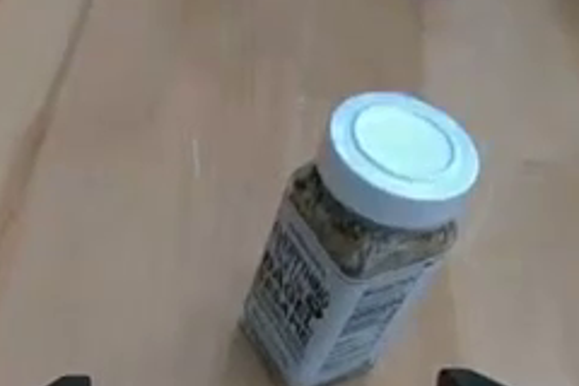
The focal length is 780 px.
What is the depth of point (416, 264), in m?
0.237
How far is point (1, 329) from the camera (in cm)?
28.8
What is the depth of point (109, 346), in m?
0.291
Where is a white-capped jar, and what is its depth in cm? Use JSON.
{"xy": [365, 230], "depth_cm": 22.6}
